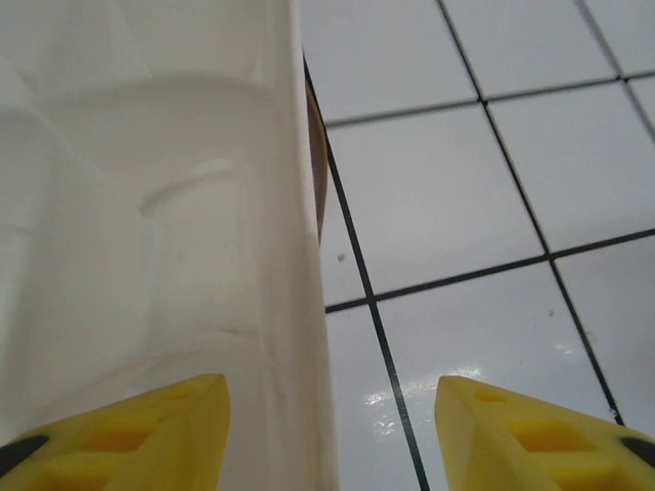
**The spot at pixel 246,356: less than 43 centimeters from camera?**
yes

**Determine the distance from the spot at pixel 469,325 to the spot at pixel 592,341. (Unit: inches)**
2.5 inches

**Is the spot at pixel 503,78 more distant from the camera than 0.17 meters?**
yes

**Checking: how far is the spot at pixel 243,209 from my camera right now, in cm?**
20.0 centimeters

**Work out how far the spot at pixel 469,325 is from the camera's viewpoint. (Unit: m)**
0.198 meters

